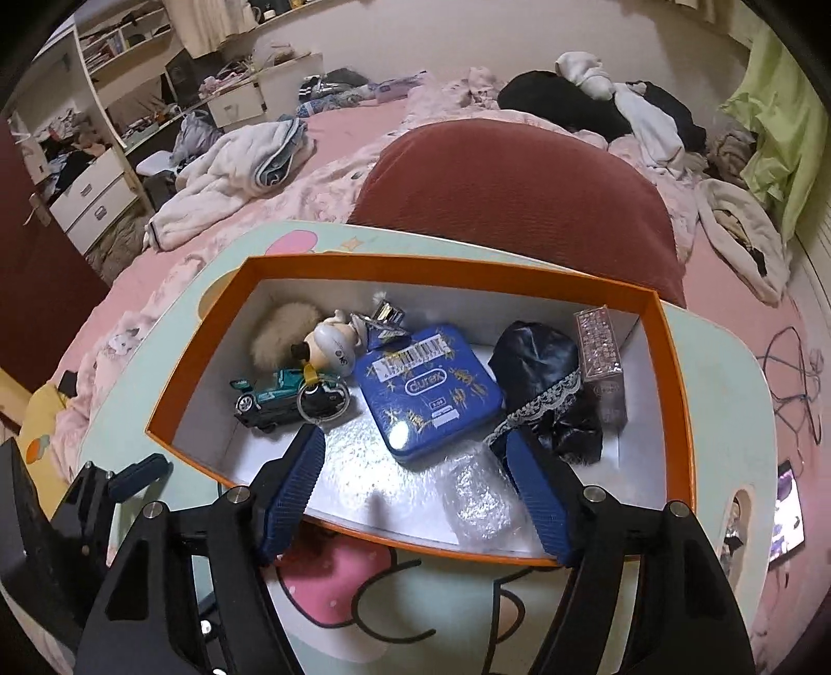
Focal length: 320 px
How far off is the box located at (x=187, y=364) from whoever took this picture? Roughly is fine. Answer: 14 centimeters
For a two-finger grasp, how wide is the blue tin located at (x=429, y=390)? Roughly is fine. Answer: 6 centimeters
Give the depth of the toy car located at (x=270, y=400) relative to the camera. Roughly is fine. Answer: 16 centimeters
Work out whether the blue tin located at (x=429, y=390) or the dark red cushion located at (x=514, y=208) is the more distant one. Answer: the dark red cushion
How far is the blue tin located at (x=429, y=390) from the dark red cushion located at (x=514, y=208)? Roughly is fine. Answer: 17 centimeters
